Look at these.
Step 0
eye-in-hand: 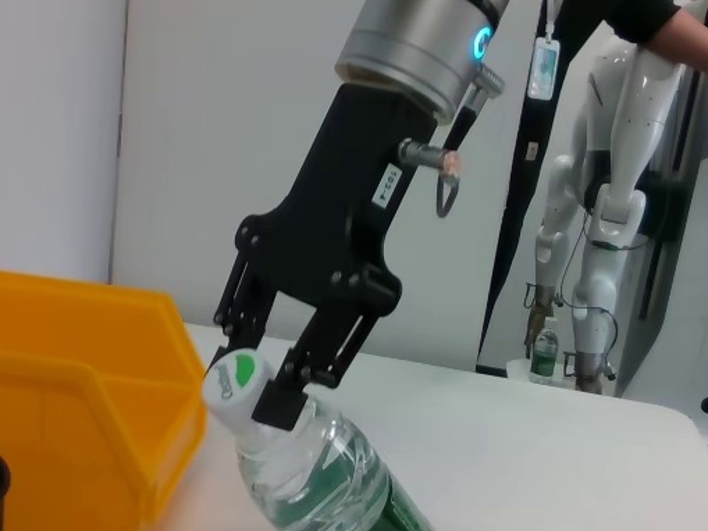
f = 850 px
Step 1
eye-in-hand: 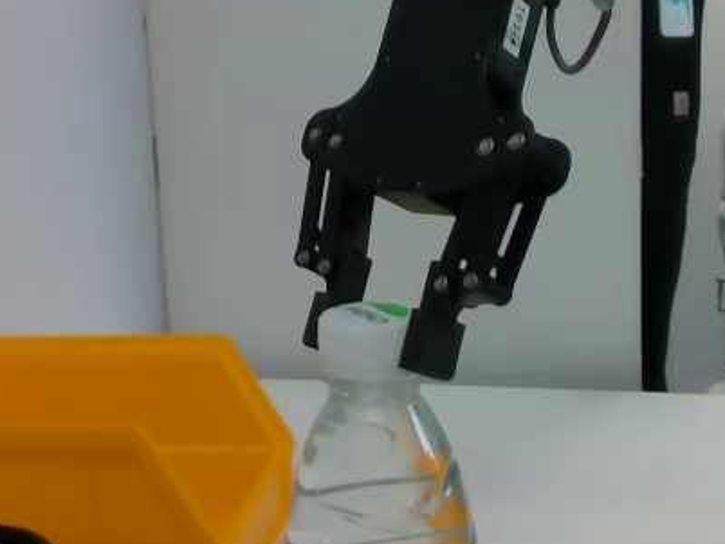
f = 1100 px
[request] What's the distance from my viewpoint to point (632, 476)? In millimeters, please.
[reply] 689 mm
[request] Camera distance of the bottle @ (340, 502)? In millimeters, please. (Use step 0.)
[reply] 375 mm
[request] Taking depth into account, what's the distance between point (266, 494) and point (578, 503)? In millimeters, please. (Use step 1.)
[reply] 208 mm
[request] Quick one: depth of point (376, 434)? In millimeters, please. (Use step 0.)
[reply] 669 mm
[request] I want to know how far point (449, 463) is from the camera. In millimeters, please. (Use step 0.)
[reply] 637 mm
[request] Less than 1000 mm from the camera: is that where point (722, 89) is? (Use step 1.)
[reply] no
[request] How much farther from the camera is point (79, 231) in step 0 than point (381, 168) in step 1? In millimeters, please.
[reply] 438 mm
